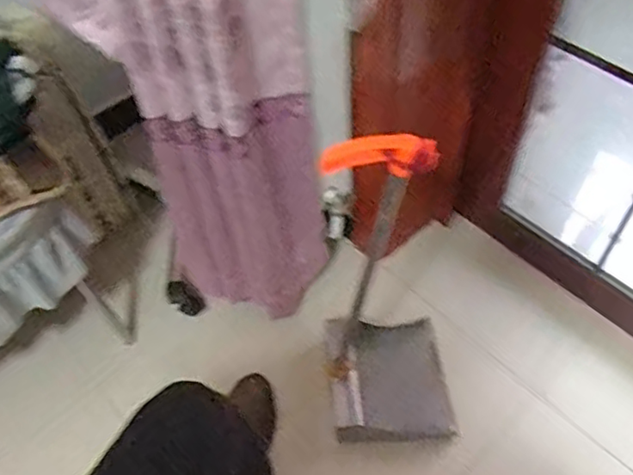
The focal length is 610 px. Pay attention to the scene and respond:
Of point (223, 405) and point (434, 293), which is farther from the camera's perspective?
point (434, 293)

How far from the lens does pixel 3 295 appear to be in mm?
1022

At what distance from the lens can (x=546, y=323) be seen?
4.268 feet

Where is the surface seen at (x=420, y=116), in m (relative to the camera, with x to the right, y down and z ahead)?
(0.184, -0.212, 1.078)

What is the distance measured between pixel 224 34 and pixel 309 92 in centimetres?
18.6

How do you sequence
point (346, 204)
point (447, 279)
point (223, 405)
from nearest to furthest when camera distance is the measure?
point (223, 405)
point (346, 204)
point (447, 279)

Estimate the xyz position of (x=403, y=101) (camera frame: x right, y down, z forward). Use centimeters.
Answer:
(14.8, -23.0, 104.1)

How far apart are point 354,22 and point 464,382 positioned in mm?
675

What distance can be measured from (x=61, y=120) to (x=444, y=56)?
715 millimetres

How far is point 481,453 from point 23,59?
1.023 meters

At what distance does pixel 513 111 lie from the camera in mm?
1118

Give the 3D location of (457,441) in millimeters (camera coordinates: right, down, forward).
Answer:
(252, 366, 1100)

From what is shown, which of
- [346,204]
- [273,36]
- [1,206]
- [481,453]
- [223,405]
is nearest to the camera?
[223,405]

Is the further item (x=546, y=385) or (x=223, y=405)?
(x=546, y=385)

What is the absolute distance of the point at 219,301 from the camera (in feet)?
4.078

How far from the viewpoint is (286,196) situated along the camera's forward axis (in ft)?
3.505

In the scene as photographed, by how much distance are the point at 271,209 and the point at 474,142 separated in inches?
15.91

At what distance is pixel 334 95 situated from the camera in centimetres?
95.9

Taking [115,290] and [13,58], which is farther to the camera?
[115,290]

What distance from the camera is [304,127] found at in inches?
38.07

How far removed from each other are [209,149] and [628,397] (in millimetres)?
938

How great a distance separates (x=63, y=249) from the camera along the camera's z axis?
3.425ft

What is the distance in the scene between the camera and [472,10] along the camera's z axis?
0.965m
